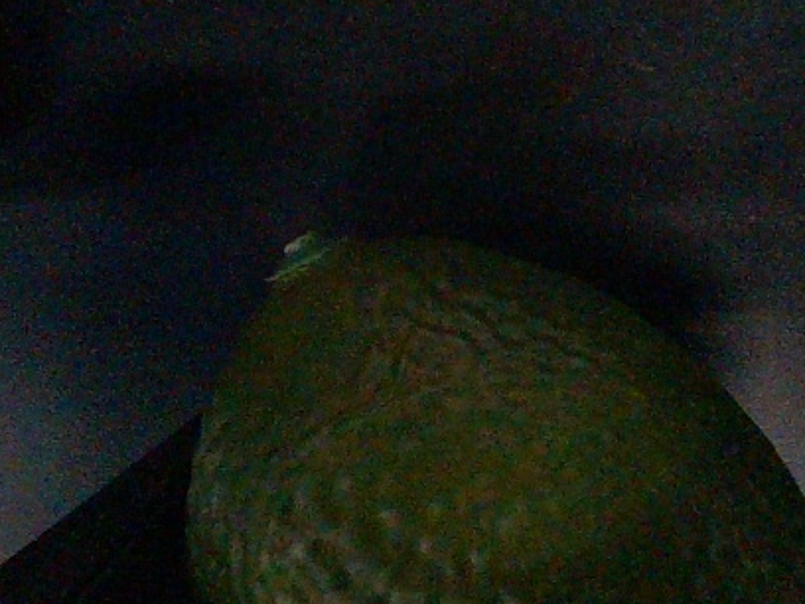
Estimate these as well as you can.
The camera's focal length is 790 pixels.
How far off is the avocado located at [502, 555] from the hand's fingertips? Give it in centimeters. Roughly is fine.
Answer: 4 centimetres.
